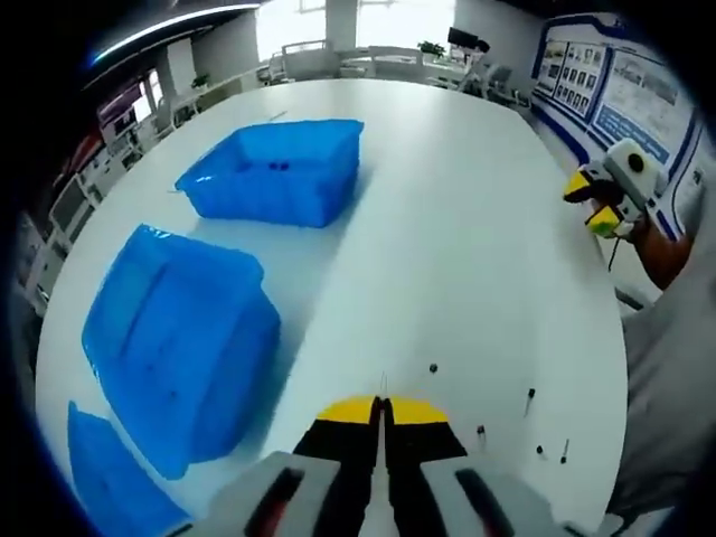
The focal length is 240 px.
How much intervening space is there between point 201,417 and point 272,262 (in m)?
0.12

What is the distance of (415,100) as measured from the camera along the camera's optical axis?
40.7cm

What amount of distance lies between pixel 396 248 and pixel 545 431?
0.575 feet

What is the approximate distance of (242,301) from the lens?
91 millimetres

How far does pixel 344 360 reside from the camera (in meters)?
0.13

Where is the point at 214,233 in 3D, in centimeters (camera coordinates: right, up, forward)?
(-15.4, 5.5, 18.3)

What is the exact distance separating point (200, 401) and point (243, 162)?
277mm

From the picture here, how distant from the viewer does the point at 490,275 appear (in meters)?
0.17

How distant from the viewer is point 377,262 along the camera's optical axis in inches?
6.63

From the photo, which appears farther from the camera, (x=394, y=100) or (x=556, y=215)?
(x=394, y=100)

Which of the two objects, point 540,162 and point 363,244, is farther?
point 540,162

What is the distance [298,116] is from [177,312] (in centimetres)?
39.5

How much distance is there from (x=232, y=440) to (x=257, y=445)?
1.6cm

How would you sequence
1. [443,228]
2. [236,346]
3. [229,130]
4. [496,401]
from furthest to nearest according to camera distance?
[229,130] > [443,228] > [496,401] > [236,346]

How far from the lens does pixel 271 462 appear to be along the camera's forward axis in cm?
5.0

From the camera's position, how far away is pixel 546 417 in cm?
11.2

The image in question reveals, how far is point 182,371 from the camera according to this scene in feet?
0.38

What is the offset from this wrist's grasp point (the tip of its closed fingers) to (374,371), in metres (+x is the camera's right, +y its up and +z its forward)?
(0.002, 0.004, 0.006)

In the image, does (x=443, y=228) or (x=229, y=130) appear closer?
(x=443, y=228)

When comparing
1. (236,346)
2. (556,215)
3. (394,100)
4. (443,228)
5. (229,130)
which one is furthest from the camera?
(394,100)

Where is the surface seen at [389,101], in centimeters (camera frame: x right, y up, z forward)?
(3.3, 41.0, 38.8)

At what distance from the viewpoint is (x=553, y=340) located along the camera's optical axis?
0.14 metres

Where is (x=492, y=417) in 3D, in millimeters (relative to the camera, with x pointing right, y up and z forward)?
(72, -78, 116)

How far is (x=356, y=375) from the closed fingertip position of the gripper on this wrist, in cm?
1.0

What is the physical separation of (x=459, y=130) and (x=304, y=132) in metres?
0.27

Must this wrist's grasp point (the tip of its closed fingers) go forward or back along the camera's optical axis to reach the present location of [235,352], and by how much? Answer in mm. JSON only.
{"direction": "back", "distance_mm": 32}

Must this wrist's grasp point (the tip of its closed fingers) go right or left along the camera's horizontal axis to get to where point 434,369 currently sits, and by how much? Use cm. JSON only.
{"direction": "right", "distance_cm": 3.8}
